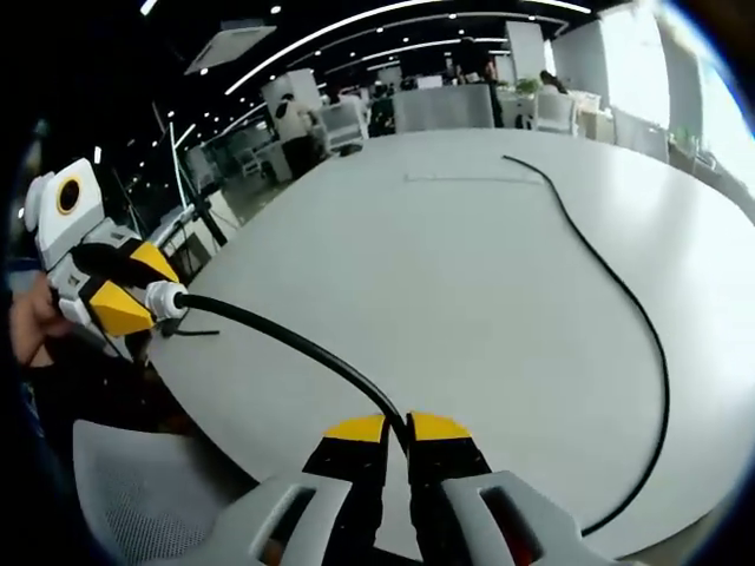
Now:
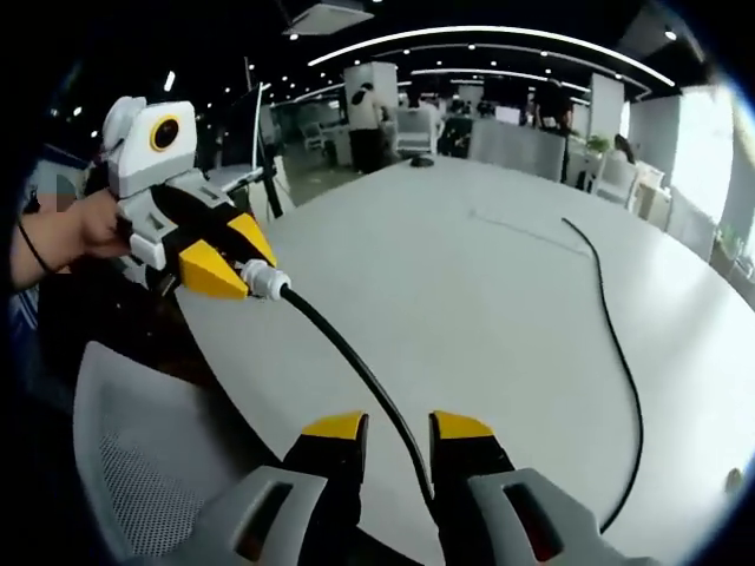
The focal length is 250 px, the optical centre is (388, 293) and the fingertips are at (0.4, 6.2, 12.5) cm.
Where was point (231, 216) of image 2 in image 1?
[134, 248]
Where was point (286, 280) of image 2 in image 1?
[179, 288]
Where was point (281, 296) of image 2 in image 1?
[183, 306]
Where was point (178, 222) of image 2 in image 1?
[90, 272]
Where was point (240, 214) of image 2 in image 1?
[141, 243]
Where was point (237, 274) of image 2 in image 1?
[140, 302]
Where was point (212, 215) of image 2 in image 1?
[119, 254]
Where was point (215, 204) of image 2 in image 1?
[121, 243]
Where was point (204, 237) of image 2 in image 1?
[110, 277]
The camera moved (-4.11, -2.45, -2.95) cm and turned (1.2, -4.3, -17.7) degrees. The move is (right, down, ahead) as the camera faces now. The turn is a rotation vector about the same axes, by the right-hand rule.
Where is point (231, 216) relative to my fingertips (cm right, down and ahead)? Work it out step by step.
In image 1: (134, 248)
Lens distortion: too large to triangulate
Depth ≈ 14.8 cm
Right of the camera ≈ -11.3 cm
Down from the camera ≈ -5.5 cm
From the fingertips = (right, down, depth) - fingertips = (-11.3, -5.5, 14.8) - (0.4, 6.2, 12.5) = (-11.7, -11.7, 2.3) cm
Would the fingertips close on that exact spot? no
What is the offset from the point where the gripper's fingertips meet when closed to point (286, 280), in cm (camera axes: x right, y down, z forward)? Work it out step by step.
In image 1: (179, 288)
Lens distortion: too large to triangulate
Depth ≈ 13.5 cm
Right of the camera ≈ -5.9 cm
Down from the camera ≈ -0.8 cm
From the fingertips = (right, down, depth) - fingertips = (-5.9, -0.8, 13.5) - (0.4, 6.2, 12.5) = (-6.3, -7.0, 1.0) cm
Would the fingertips close on that exact spot? no
